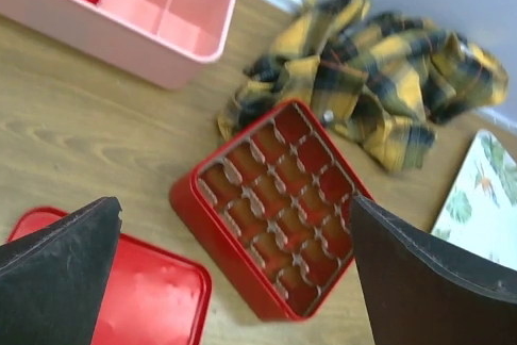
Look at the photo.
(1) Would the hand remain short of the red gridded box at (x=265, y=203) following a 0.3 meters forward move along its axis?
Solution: No.
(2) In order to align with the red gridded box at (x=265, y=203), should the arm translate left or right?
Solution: Should be right.
